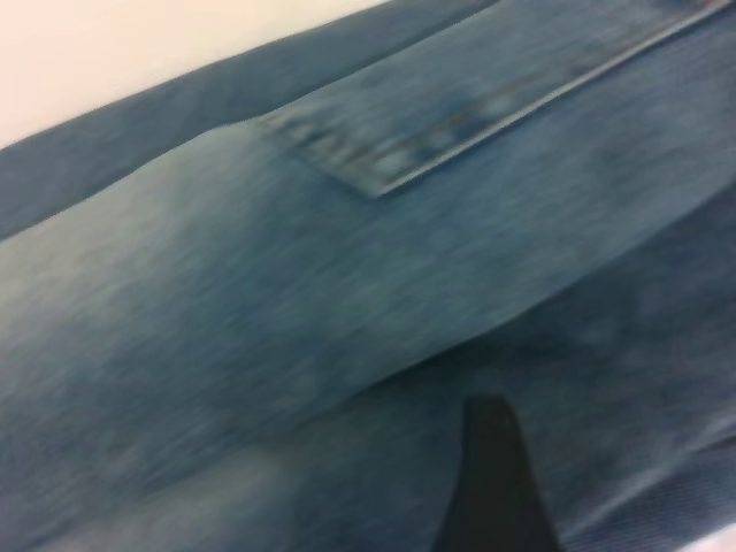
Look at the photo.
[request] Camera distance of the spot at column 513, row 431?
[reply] About 4.3 inches.
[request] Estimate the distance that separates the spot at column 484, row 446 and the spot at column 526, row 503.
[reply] About 0.6 inches.
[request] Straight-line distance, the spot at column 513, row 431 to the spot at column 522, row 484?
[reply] About 0.6 inches.
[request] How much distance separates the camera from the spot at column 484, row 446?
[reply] About 4.1 inches.
